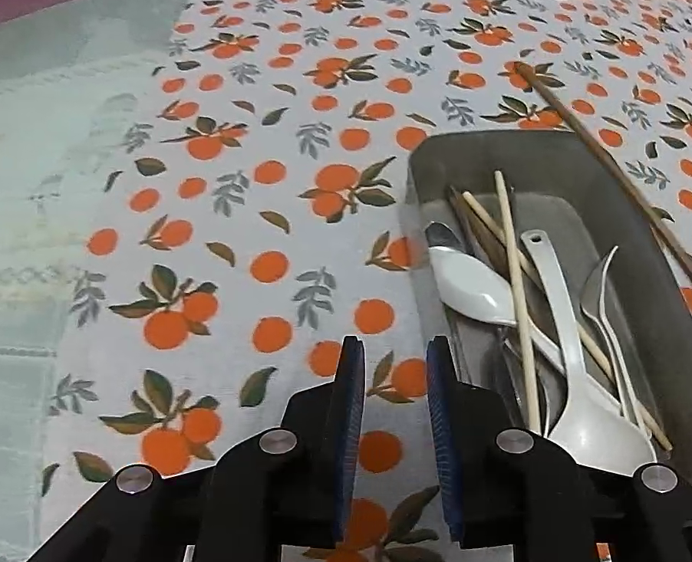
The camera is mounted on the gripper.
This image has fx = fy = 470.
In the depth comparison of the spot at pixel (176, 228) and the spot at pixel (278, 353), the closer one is the spot at pixel (278, 353).
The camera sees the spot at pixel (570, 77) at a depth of 36.2 cm.
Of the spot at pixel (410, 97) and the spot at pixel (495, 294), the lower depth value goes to the spot at pixel (495, 294).
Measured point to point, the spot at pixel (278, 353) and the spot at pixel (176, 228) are 11.0 cm apart.
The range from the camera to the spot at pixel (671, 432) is 19.5 cm.
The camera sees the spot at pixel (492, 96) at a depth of 34.4 cm.
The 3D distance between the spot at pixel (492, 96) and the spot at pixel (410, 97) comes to 6.7 cm.
